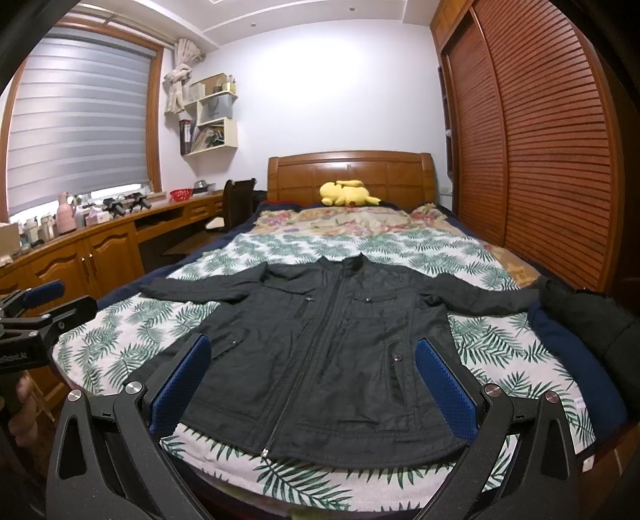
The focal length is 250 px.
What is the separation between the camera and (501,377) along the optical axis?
28.5 centimetres

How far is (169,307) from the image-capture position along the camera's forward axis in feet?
1.960

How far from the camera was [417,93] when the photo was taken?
5.399ft

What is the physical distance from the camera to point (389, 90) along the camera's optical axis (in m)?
1.704

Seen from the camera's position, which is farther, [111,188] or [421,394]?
[111,188]

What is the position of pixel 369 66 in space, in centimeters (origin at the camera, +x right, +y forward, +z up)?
(51.4, 165.7, 182.5)

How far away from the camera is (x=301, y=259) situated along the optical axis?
0.940 meters

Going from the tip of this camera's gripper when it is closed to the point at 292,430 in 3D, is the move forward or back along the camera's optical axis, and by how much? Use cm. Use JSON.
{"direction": "forward", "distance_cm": 11.7}

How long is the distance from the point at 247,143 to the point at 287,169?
0.522 meters

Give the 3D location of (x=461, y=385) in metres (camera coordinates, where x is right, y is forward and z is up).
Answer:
(0.055, 0.071, -0.044)

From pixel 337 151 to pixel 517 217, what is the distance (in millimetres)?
1577

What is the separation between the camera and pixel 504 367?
11.95 inches

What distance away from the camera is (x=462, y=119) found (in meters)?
1.241

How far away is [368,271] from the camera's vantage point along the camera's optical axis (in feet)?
2.455

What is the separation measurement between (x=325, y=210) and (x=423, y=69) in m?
1.679

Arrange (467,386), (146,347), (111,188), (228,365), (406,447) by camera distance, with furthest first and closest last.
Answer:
(111,188)
(146,347)
(228,365)
(406,447)
(467,386)

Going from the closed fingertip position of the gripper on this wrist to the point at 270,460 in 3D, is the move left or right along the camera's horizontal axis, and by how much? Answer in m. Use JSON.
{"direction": "left", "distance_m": 0.050}

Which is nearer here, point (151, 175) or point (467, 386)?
point (467, 386)

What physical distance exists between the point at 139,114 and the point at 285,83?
1.368m

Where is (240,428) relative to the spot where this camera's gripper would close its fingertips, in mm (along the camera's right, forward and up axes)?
(-92, 120, -166)

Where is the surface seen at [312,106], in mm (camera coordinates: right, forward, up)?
(-9, 1897, 1448)

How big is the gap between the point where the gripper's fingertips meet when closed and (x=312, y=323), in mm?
396

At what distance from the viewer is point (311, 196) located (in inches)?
80.26

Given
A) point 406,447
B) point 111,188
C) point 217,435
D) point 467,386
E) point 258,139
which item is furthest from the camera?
point 258,139

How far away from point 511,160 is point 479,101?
49.7 centimetres

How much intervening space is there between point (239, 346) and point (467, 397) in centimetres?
42.5

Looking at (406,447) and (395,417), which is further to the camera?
(395,417)
